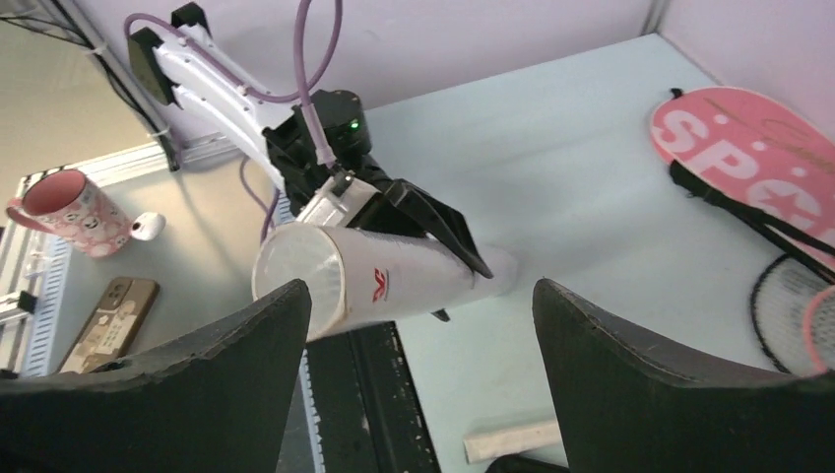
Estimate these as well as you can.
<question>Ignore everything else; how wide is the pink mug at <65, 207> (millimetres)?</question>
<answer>92 millimetres</answer>
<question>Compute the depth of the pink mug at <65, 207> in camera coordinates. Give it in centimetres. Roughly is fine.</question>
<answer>58 centimetres</answer>
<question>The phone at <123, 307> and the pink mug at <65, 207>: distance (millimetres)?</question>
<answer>159 millimetres</answer>
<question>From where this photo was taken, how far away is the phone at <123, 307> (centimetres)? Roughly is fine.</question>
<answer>61 centimetres</answer>
